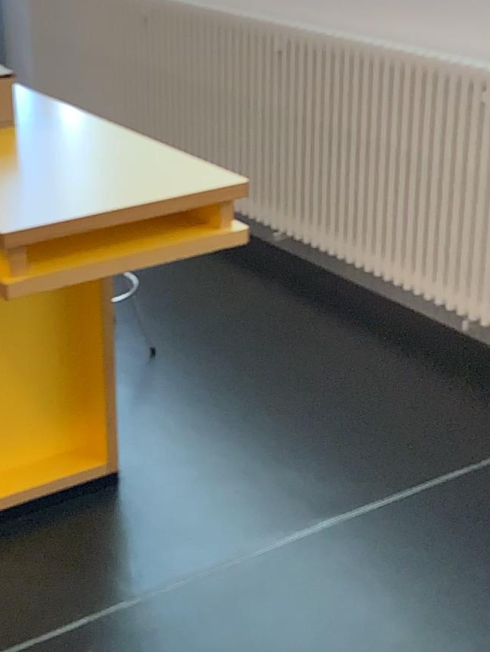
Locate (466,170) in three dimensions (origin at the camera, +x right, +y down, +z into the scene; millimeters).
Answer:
(623, -440, 3398)

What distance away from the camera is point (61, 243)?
204 cm

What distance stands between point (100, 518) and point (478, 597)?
845mm

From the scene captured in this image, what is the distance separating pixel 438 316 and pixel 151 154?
1.66 m

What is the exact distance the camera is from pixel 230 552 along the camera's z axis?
2654mm

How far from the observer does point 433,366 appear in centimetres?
348

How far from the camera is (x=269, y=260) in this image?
166 inches

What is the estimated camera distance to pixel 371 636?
2.41 metres

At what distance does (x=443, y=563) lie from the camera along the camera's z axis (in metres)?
2.64

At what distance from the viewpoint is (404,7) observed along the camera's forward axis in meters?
3.57

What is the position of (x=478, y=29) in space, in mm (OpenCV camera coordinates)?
(654, -834, 3366)

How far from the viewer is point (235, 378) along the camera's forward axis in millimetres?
3416

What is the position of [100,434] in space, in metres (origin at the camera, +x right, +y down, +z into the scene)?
(-0.36, 0.27, 2.94)

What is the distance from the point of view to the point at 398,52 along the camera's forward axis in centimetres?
356
